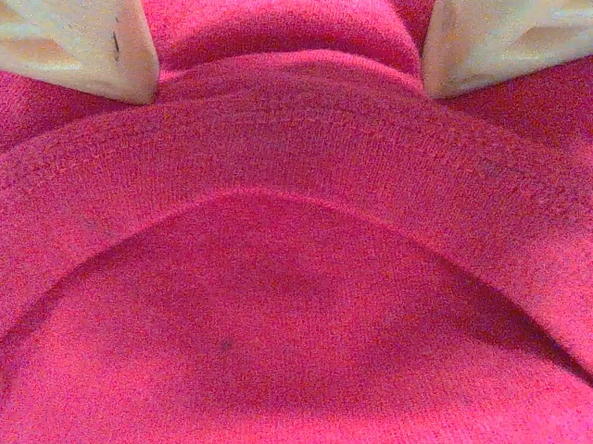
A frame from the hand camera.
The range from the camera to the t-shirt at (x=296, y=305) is 0.091 meters.
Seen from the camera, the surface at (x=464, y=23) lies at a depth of 0.071 meters.
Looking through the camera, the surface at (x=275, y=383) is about 0.088 meters away.
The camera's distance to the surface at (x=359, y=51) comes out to 0.096 meters.
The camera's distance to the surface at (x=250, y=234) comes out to 0.097 meters.
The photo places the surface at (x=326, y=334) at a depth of 0.090 meters.
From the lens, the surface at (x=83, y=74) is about 0.073 meters away.
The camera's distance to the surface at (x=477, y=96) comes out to 0.085 meters.
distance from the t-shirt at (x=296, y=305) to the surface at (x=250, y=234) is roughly 0.022 meters
